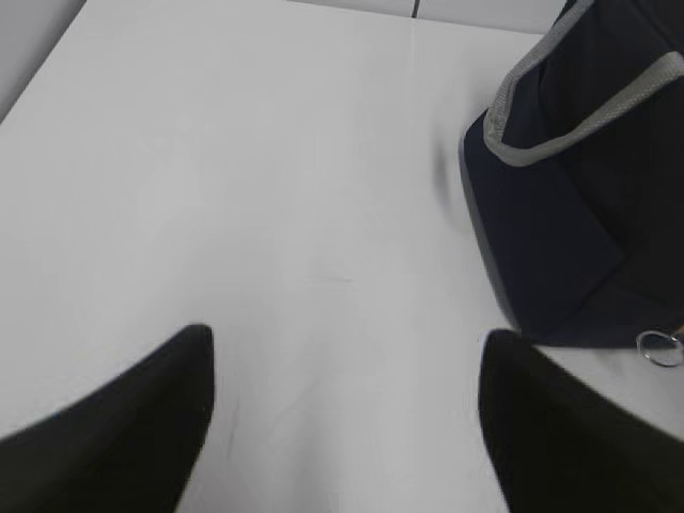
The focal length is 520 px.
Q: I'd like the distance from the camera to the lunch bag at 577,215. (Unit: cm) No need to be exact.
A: 34 cm.
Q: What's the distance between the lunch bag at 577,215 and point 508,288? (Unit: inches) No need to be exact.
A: Somewhere around 4 in.
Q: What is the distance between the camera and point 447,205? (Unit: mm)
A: Depth: 474 mm.
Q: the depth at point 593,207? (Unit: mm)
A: Depth: 327 mm.
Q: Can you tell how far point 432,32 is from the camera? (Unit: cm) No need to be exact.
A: Estimated at 65 cm.
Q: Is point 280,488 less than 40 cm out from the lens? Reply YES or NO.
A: YES.
